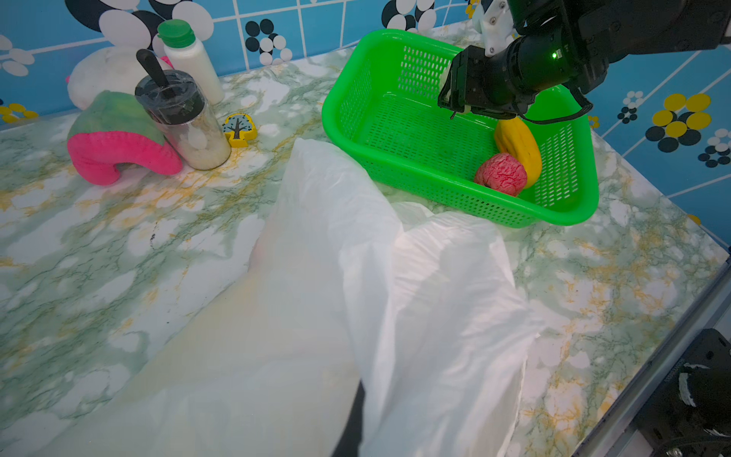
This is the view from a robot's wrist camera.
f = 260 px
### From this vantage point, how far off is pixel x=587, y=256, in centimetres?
40.3 cm

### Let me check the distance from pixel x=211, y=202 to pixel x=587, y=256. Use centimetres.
57.1 cm

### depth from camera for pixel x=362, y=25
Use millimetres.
571 mm

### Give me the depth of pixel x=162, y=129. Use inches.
12.3 in

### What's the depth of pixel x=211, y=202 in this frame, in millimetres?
361 mm

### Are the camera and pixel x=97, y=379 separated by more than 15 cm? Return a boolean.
True

